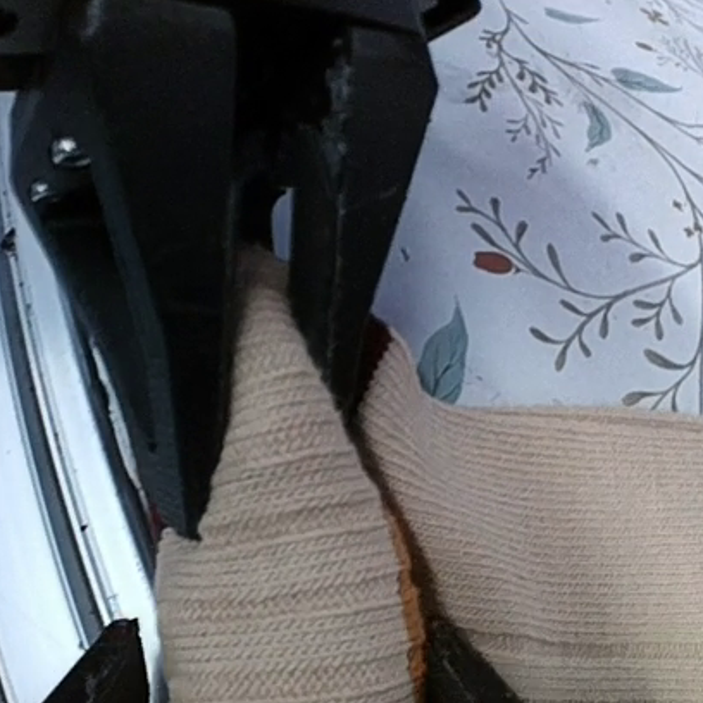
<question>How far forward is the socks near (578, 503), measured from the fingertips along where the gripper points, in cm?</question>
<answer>1.8</answer>
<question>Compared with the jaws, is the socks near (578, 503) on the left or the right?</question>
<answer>right</answer>
